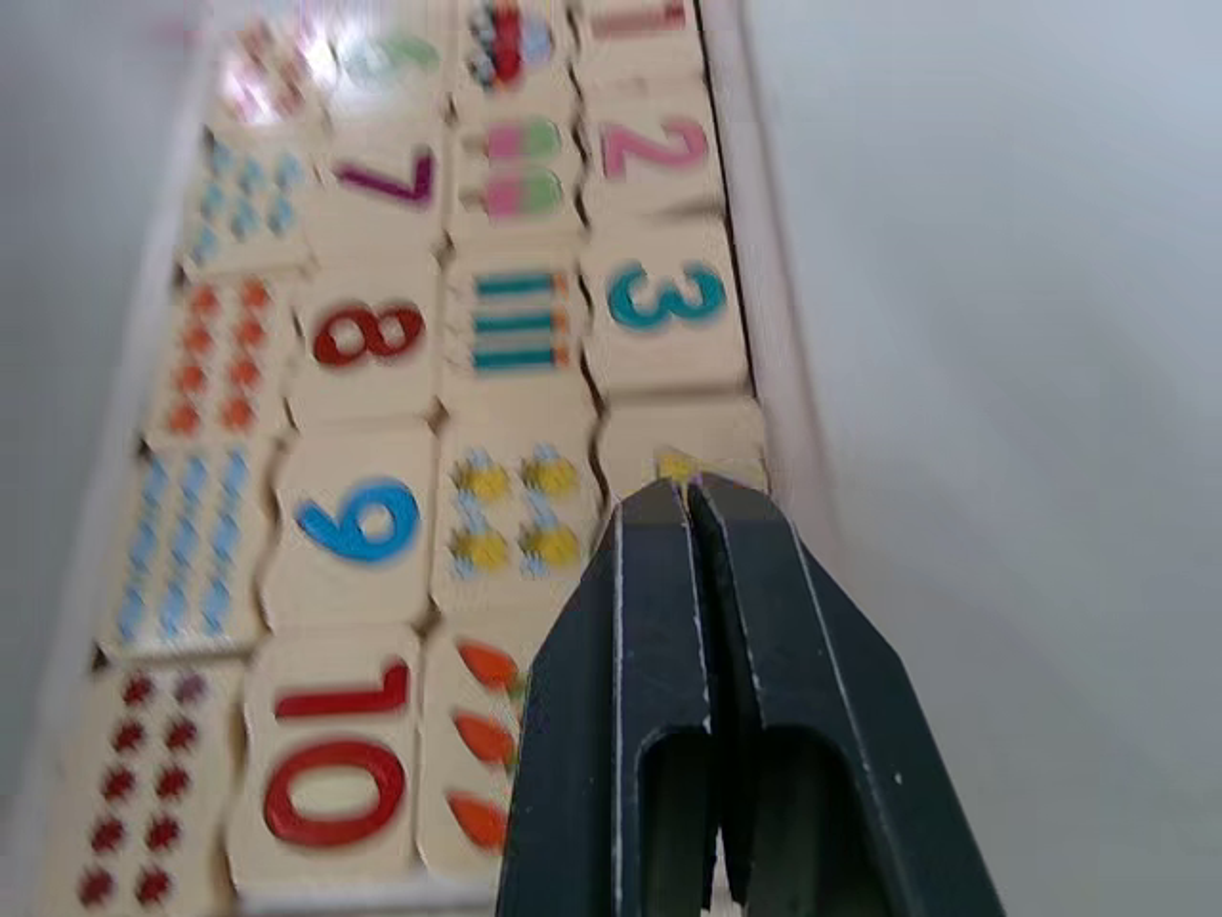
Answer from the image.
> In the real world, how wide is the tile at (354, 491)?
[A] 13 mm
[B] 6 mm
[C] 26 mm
C
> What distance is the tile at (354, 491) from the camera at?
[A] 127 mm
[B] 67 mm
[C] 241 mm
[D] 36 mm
A
